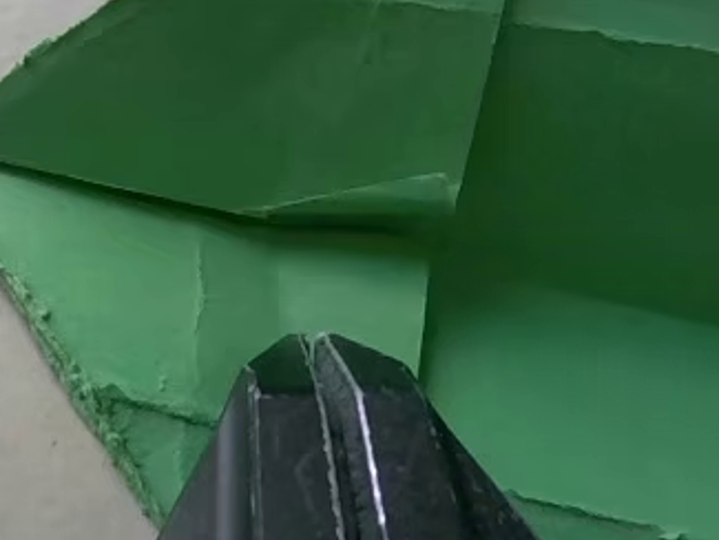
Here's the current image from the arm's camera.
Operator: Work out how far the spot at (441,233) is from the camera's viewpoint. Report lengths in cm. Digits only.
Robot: 12.2
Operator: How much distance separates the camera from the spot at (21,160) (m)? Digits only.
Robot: 0.114
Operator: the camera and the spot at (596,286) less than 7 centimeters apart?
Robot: No.
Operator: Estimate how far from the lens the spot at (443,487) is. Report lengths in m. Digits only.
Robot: 0.069
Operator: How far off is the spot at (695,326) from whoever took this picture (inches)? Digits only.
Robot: 4.9
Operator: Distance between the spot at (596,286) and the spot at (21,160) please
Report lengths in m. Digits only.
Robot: 0.081
